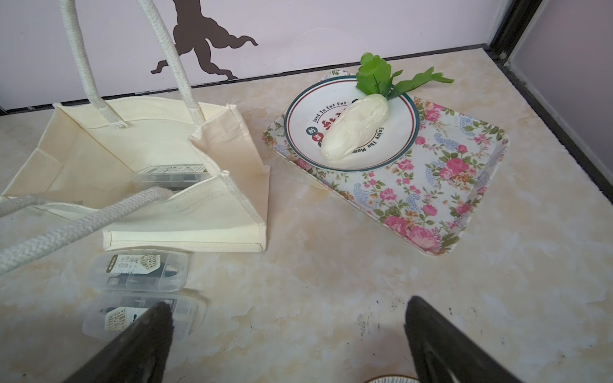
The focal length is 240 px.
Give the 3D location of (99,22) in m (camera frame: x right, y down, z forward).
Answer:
(-0.413, -0.314, 0.428)

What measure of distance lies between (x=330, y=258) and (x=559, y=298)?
0.224 metres

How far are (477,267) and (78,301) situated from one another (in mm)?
481

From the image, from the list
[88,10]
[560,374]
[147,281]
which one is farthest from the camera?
[88,10]

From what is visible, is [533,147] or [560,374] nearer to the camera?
[560,374]

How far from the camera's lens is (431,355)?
0.087 metres

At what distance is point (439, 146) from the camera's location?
35.9cm

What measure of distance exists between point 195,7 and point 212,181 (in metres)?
0.417

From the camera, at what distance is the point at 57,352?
0.264 meters

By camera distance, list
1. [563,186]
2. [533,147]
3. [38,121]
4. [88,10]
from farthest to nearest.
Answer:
[38,121], [88,10], [533,147], [563,186]

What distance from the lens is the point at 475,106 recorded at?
0.397m

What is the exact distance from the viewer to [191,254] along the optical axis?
31.0cm

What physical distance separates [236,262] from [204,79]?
1.391 feet

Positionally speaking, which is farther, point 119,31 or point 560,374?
point 119,31

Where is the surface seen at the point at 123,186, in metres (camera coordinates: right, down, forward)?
(-0.275, -0.007, 0.338)

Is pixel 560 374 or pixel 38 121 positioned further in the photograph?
pixel 38 121

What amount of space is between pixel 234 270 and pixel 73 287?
22.0 centimetres

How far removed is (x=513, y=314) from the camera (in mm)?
257

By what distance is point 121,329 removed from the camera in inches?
10.05

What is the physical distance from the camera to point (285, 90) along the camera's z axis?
0.464 metres

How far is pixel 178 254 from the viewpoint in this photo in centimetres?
29.8

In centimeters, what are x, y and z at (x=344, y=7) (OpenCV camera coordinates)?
(7.2, -32.9, 44.6)

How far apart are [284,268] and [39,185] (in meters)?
0.273
